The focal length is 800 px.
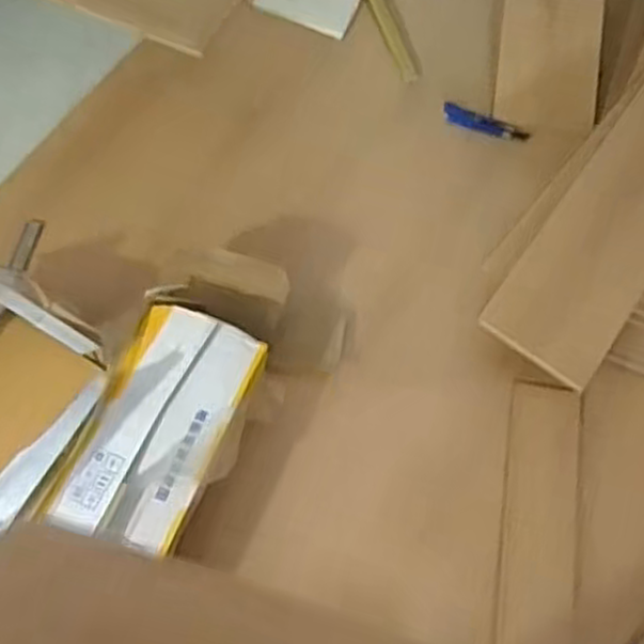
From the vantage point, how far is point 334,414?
4.196 feet

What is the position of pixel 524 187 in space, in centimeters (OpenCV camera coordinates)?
(35.8, -23.8, 137.5)

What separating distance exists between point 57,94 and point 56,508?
94.5 centimetres

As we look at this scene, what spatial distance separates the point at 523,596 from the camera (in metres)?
1.22

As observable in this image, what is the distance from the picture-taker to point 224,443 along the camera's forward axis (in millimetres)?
1208

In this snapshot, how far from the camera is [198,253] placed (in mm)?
1320

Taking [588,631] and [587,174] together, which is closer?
[588,631]

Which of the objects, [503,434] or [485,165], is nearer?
[503,434]

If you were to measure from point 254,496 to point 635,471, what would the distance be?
601 mm

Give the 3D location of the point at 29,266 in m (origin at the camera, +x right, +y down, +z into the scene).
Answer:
(-0.497, -0.098, 1.399)

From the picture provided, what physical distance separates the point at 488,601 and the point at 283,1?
1.10 meters

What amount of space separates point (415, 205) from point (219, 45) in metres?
0.47

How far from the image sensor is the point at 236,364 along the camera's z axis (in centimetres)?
120.3

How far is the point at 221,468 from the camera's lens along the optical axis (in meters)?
1.22

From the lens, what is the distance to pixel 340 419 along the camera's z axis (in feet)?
4.19

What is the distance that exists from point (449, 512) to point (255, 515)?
0.30 metres

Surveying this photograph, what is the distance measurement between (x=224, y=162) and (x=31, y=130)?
527 millimetres

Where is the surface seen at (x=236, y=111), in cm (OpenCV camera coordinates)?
(-15.7, -39.2, 147.3)

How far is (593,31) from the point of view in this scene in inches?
57.75

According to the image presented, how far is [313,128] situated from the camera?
1.47 meters
